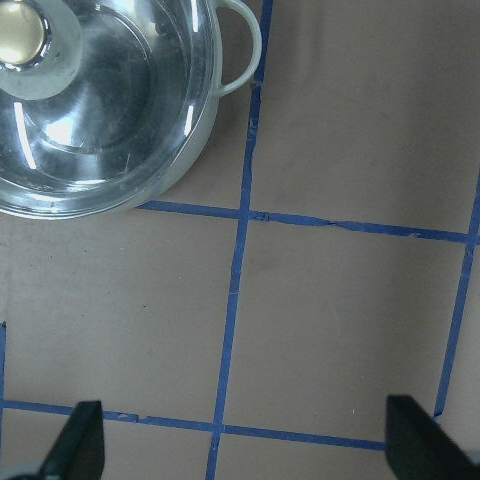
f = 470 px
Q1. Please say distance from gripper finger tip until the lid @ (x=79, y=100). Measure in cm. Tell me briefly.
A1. Approximately 35.2 cm.

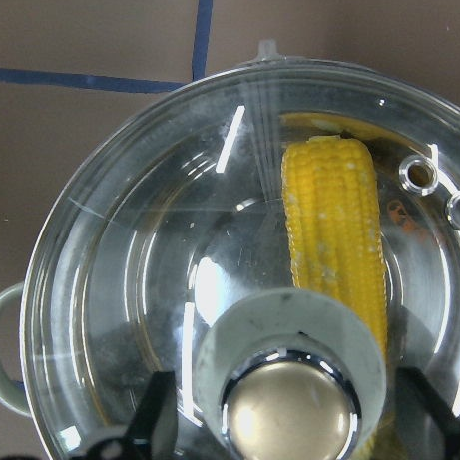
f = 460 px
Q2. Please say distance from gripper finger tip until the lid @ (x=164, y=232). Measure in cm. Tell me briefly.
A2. Approximately 14.3 cm.

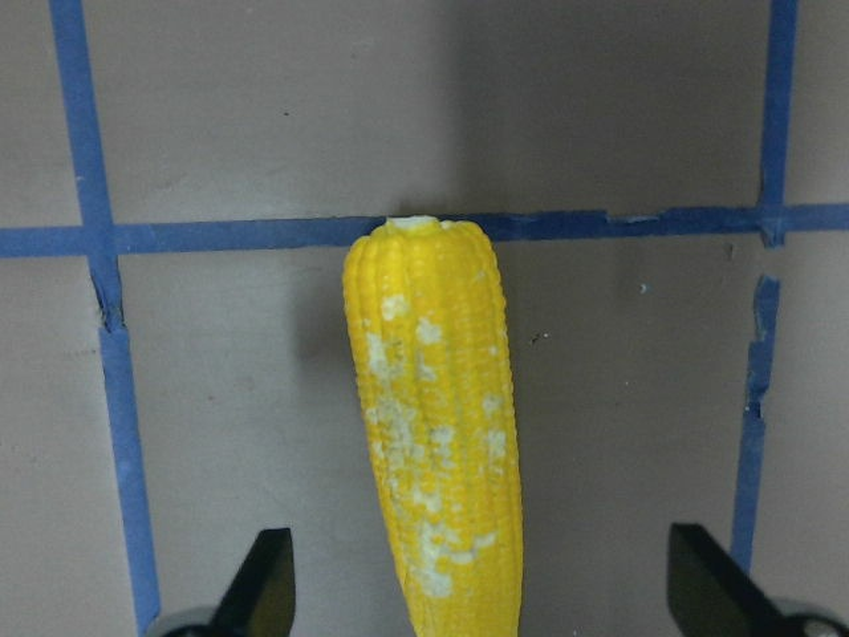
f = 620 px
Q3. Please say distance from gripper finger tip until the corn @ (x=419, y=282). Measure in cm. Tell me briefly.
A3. Approximately 7.1 cm.

